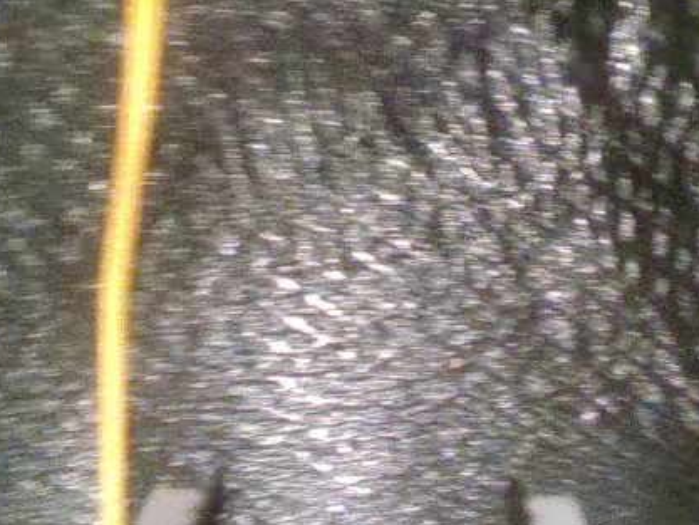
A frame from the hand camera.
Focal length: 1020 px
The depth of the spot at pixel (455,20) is 251 mm.
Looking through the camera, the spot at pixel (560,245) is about 277 mm away.
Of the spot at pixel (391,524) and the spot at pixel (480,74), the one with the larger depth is the spot at pixel (391,524).
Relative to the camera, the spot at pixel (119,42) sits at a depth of 246 mm.
